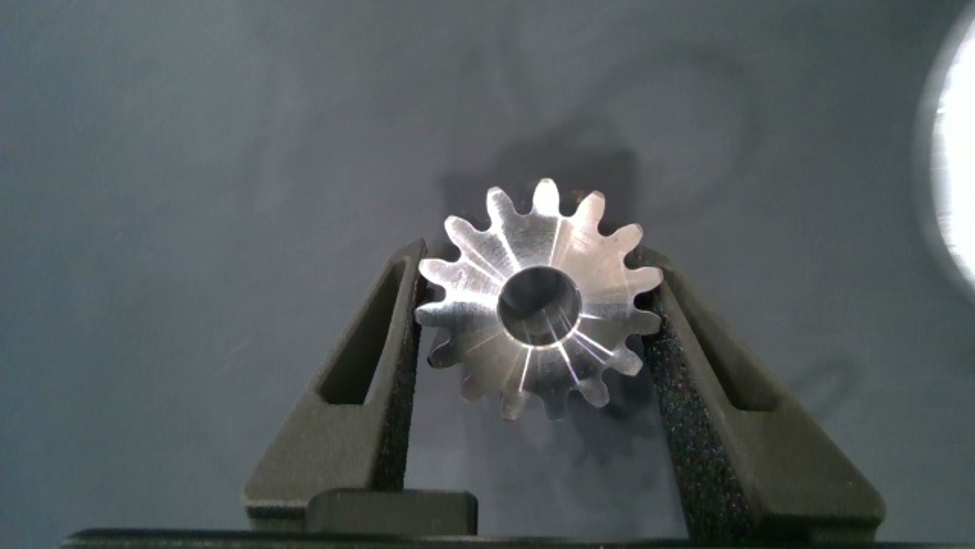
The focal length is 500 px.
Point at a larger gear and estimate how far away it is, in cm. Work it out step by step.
Pixel: (559, 343)
Endpoints: (533, 392), (546, 181)
Apparent span = sqrt((546 - 533)^2 + (392 - 181)^2) = 211 px
Real span ≈ 4.2 cm
Depth = focal length * real span / apparent span = 500 * 4.2 / 211 = 10.0 cm
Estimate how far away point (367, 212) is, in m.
0.165
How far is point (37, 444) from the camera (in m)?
0.190
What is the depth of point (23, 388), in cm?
18.5
